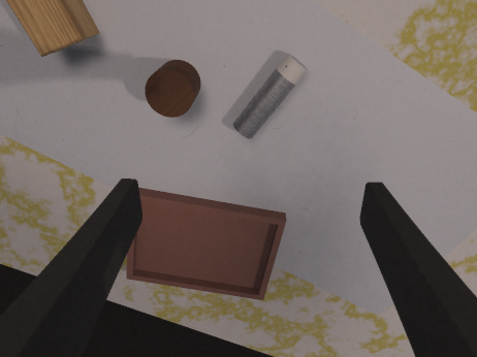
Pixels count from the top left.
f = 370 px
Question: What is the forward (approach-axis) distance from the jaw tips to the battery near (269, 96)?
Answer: The battery near (269, 96): 145 mm.

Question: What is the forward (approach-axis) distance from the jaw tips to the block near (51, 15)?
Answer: The block near (51, 15): 135 mm.

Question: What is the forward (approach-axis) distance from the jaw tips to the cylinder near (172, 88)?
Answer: The cylinder near (172, 88): 133 mm.

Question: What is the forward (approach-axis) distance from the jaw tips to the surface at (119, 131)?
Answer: The surface at (119, 131): 166 mm.

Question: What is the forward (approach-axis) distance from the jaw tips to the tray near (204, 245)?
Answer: The tray near (204, 245): 163 mm.

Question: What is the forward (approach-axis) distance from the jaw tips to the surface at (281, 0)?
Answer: The surface at (281, 0): 163 mm.

